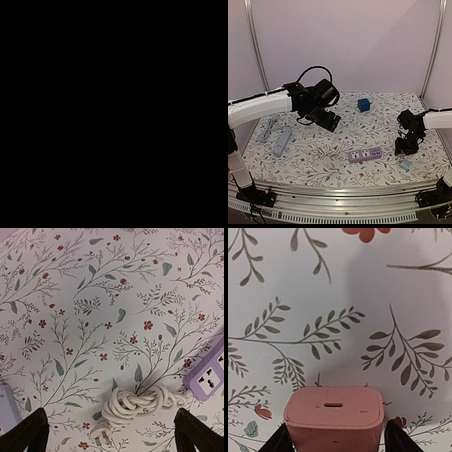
left/right distance from the fingertips to the pink block @ <334, 422>
In centimeters, please. Use signs: + is right. -0.2
